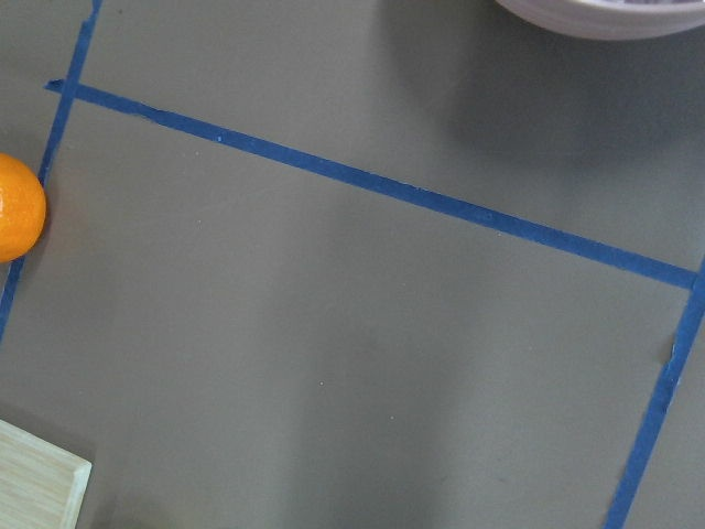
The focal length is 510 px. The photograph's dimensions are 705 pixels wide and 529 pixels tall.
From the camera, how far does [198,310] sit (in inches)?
12.74

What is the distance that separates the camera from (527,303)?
11.26 inches

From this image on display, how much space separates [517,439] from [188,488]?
206 mm

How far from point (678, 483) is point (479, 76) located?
247mm

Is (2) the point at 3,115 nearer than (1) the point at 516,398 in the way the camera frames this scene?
No

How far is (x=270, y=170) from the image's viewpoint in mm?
314

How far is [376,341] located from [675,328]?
0.532ft

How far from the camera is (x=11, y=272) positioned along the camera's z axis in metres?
0.35

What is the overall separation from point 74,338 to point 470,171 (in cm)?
27.8

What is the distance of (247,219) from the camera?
317 mm

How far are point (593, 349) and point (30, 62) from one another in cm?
40.2

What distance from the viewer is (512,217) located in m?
0.29

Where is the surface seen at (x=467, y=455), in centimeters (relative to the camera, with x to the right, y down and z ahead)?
(6.5, 11.1, 29.3)

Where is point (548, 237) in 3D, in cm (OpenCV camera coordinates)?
(10.8, -1.4, 28.4)

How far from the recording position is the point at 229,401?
0.32 m

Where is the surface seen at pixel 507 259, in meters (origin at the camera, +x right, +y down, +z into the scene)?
(0.087, -0.002, 0.288)

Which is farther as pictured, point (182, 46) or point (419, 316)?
point (182, 46)

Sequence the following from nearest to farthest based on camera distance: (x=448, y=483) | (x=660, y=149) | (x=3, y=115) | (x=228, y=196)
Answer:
(x=660, y=149)
(x=448, y=483)
(x=228, y=196)
(x=3, y=115)

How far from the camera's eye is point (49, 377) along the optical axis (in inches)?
13.55

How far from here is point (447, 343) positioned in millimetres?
294

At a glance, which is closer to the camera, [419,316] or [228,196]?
[419,316]

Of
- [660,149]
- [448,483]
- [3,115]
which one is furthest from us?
[3,115]

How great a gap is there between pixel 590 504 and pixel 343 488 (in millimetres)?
140
